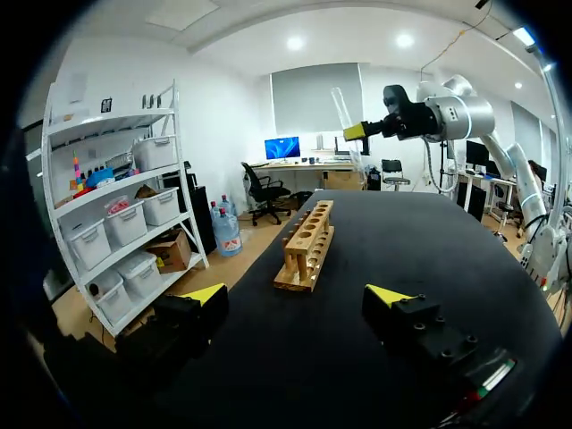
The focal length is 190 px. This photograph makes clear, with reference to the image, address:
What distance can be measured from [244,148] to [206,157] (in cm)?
81.9

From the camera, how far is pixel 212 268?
5.349ft

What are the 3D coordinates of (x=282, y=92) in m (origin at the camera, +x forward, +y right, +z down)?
(2.680, -0.204, -2.136)

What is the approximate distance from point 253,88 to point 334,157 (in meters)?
1.872

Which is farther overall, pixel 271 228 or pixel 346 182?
pixel 271 228

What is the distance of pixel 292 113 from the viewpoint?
9.170 feet

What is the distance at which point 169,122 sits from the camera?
1.507 m

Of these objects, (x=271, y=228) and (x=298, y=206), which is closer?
(x=271, y=228)

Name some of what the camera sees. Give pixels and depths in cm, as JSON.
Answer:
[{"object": "table", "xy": [402, 259], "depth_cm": 34.2}, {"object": "wooden rack", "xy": [308, 242], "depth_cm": 28.3}]

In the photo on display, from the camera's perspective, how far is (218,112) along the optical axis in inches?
83.52

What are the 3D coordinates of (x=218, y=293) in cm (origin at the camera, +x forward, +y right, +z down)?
(9.5, -4.3, 4.3)

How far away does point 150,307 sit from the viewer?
1.016 meters

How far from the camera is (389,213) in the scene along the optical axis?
1.958 feet

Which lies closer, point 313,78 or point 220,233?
point 220,233

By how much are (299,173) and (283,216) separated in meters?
0.778

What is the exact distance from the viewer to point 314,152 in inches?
115.84

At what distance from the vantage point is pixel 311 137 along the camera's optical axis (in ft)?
9.408

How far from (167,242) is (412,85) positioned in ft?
11.962
